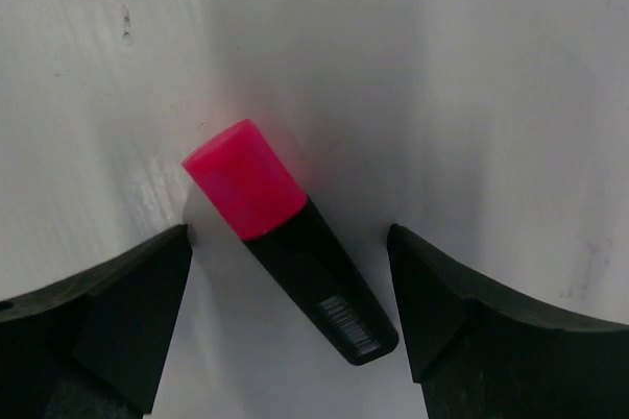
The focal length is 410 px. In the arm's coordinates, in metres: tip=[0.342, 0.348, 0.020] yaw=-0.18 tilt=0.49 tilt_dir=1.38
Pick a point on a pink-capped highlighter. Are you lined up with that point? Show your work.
Pink-capped highlighter: pixel (290, 249)
Going straight down, the gripper lands at: (288, 235)
Offset right in the picture ≈ 0.002 m
Offset up in the picture ≈ 0.002 m
Picture right, in the arm's axes = (cos(yaw), sin(yaw)) = (cos(-0.18), sin(-0.18)) = (0.984, -0.179)
Picture up, in the arm's axes = (-sin(yaw), cos(yaw)) = (0.179, 0.984)
Move = offset right × picture right + offset up × picture up = 0.002 × (0.984, -0.179) + 0.002 × (0.179, 0.984) = (0.002, 0.002) m
Target = tip + move = (0.342, 0.348) + (0.002, 0.002) = (0.344, 0.350) m
Length of the move = √(0.002² + 0.002²) = 0.003 m
Lined up (within 0.02 m)? 0.003 < 0.02, so yes
